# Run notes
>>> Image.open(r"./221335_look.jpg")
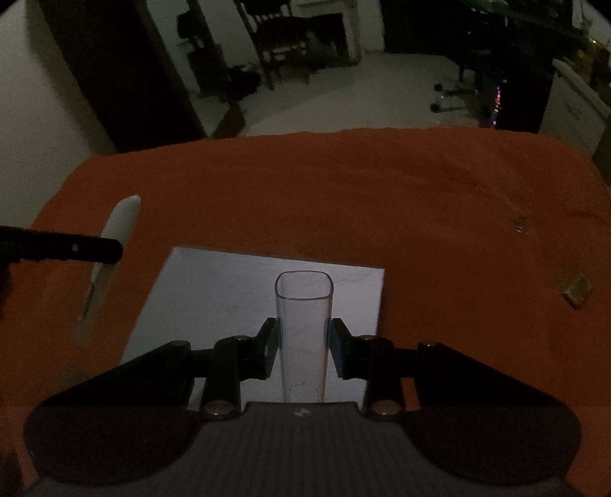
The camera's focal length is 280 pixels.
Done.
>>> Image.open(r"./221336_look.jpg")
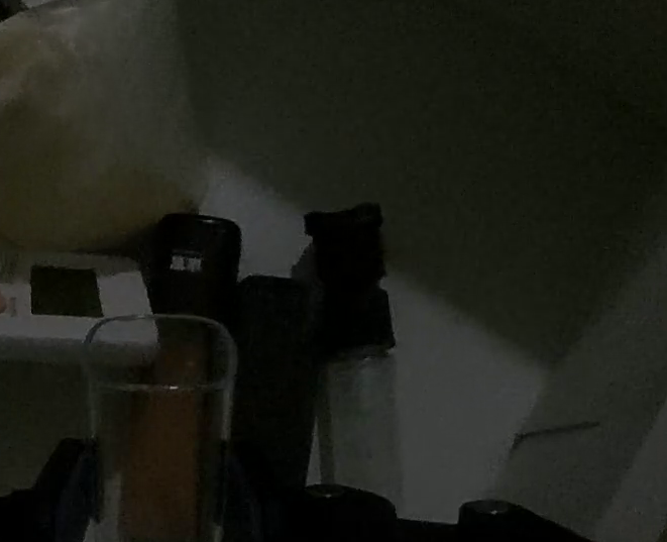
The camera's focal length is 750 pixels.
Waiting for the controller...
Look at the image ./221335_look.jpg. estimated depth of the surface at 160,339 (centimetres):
39
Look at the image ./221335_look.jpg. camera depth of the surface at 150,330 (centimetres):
40
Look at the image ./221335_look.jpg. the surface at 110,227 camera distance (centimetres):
20
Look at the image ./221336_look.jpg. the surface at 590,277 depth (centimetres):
21
